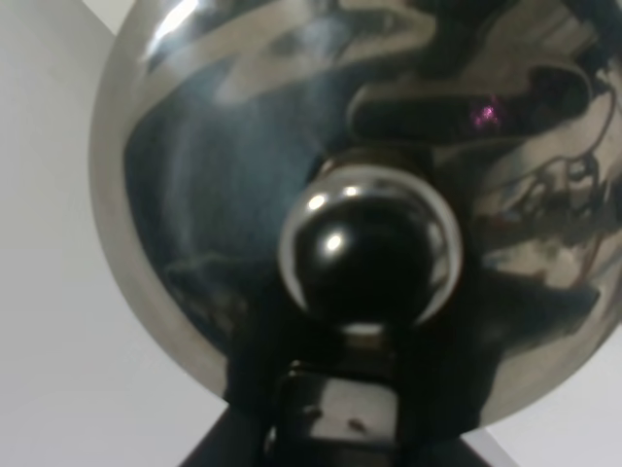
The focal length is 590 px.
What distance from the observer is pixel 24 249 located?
37.9cm

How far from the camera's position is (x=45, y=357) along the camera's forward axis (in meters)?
0.381

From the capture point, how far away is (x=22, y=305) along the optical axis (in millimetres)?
377

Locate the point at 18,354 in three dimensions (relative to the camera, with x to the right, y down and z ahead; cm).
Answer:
(-18.2, 7.8, 37.4)

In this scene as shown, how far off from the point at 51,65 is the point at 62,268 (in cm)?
13.3

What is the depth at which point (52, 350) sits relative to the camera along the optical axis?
38.4cm

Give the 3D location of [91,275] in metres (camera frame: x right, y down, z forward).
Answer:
(-0.145, 0.031, 0.397)

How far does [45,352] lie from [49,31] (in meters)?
0.208

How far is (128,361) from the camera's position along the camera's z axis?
15.96 inches

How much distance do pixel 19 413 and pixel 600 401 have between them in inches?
14.89

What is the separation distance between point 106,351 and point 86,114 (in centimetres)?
16.0

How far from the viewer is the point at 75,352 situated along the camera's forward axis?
1.280 ft

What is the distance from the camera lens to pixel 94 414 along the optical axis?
0.393m

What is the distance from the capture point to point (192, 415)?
0.423m

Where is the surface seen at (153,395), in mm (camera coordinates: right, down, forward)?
(-108, 114, 411)

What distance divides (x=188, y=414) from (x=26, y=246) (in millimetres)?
158

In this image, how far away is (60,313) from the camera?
387 mm

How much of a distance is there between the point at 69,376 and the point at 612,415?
1.201 ft
